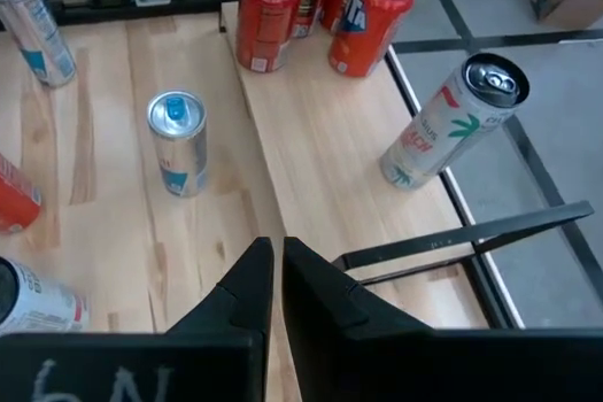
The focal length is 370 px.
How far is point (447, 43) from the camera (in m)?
1.755
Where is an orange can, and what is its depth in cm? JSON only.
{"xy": [268, 5], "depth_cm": 37.0}
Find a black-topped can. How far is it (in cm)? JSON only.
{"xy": [482, 93], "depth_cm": 28.6}
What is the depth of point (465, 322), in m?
0.409
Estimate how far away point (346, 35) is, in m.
0.425
